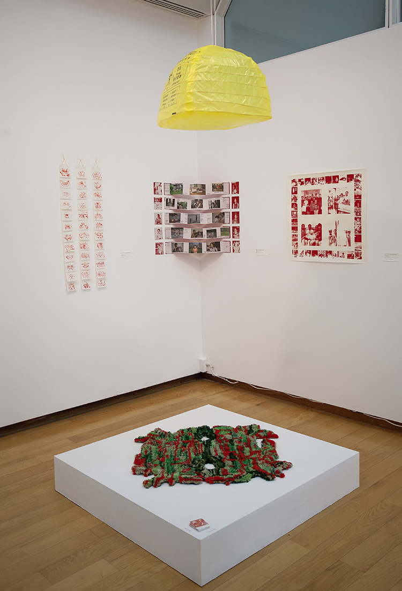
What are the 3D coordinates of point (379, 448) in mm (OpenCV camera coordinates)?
(1259, 1081, 3684)

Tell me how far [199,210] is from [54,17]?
6.70 ft

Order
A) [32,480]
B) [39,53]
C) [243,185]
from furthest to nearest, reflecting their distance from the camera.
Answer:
[243,185], [39,53], [32,480]

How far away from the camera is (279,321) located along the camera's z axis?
4742 mm

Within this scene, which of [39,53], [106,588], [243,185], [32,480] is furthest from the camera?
[243,185]

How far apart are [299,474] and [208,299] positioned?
275cm

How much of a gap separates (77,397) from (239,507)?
2359 mm

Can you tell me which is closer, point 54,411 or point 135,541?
point 135,541

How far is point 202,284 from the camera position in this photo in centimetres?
542

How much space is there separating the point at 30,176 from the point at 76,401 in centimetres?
191

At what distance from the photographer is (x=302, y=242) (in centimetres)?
447

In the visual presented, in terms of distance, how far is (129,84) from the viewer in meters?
4.68

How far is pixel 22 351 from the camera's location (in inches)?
163

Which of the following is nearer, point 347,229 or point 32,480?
point 32,480

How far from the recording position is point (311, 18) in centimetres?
426

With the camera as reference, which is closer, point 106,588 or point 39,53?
point 106,588

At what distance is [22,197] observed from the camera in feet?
13.3

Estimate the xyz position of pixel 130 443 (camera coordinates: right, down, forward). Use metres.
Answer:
(-0.45, 0.94, 3.32)

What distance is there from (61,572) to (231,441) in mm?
1193

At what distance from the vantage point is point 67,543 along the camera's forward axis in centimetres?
266

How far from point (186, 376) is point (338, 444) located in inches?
79.1

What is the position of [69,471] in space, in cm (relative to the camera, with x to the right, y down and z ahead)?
(-76, 103, 304)

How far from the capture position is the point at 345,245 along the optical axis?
4156mm
